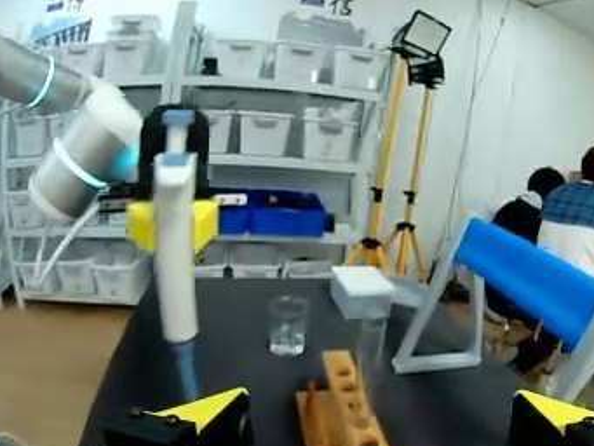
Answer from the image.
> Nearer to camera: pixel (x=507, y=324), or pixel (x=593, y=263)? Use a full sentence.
Checking pixel (x=507, y=324) against pixel (x=593, y=263), the one with less depth is pixel (x=593, y=263).
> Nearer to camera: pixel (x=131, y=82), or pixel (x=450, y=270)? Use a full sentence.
Checking pixel (x=131, y=82) against pixel (x=450, y=270), the one with less depth is pixel (x=450, y=270).
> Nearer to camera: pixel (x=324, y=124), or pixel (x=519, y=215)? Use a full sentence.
Checking pixel (x=324, y=124) against pixel (x=519, y=215), the one with less depth is pixel (x=519, y=215).
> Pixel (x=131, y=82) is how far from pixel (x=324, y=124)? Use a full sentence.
The distance from pixel (x=324, y=124) to pixel (x=131, y=82) is 4 feet.
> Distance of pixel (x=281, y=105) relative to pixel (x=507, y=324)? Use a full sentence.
The vector from pixel (x=507, y=324) to pixel (x=281, y=105) has a length of 7 feet.
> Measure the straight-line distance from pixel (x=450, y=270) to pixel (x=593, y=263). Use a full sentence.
Between pixel (x=450, y=270) and pixel (x=593, y=263), the distance is 3 feet.
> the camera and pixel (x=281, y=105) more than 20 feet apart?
No.
